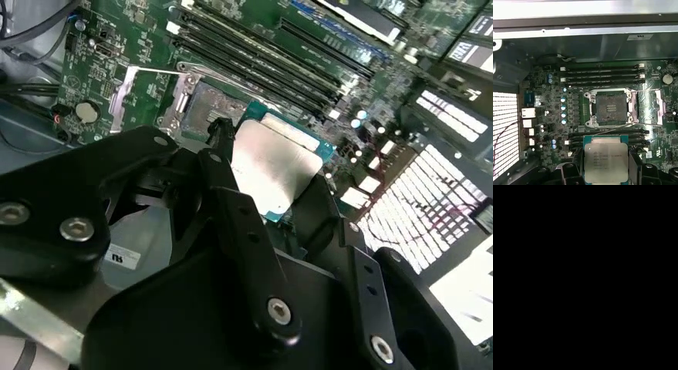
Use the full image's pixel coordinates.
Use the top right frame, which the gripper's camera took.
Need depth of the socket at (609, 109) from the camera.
Its depth is about 293 millimeters.
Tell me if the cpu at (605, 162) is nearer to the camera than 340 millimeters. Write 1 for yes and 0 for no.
1
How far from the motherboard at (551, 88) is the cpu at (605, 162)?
I'd say 194 millimeters.
